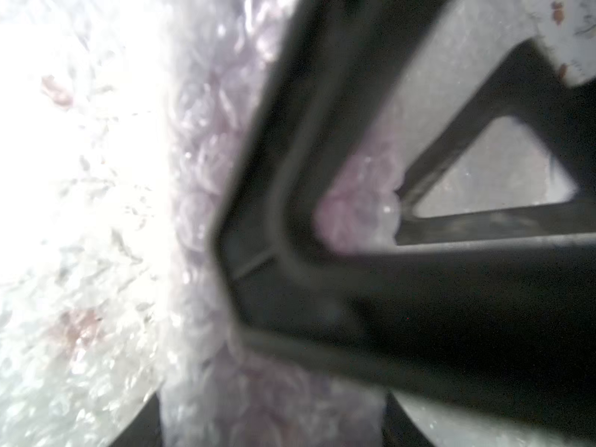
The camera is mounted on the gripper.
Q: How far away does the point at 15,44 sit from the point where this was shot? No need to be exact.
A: About 3 in
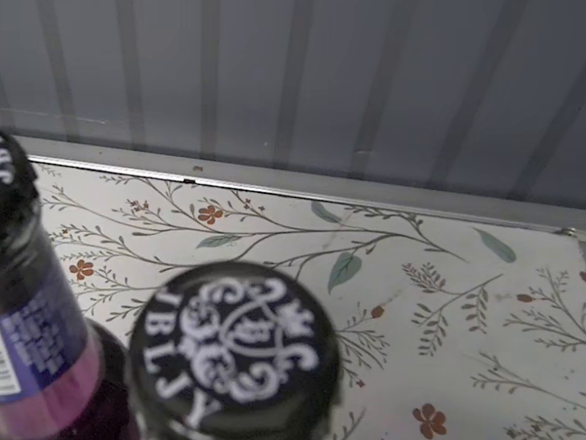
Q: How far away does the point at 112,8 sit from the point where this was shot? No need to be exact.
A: About 13 in
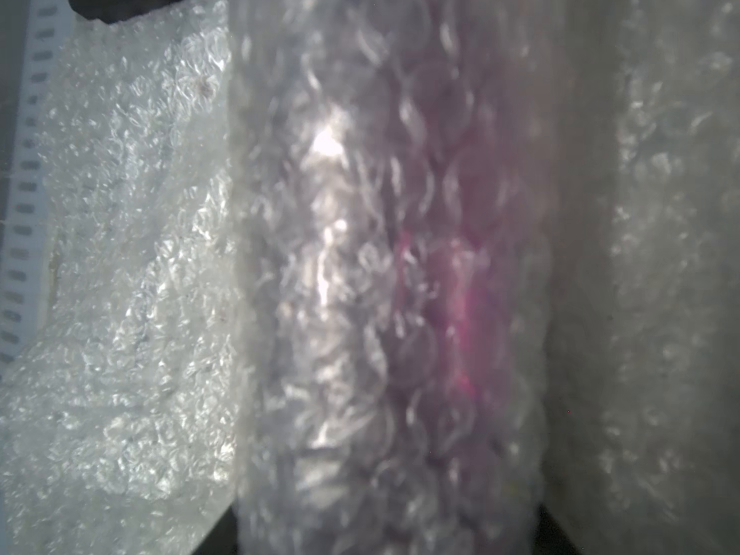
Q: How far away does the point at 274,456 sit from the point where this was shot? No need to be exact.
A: About 2 in
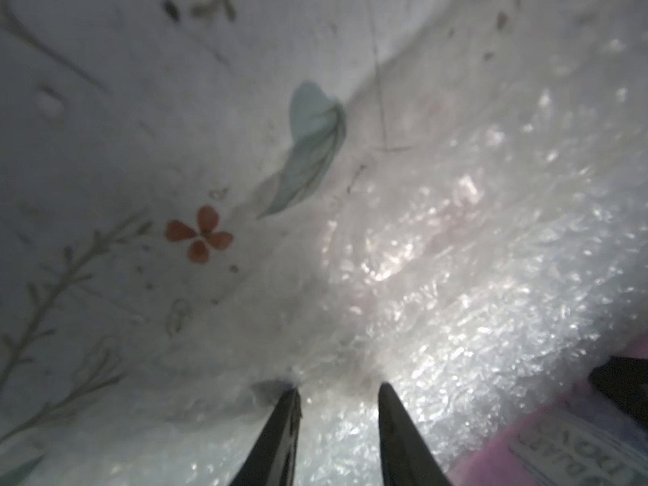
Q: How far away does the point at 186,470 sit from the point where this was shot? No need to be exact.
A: About 4 in
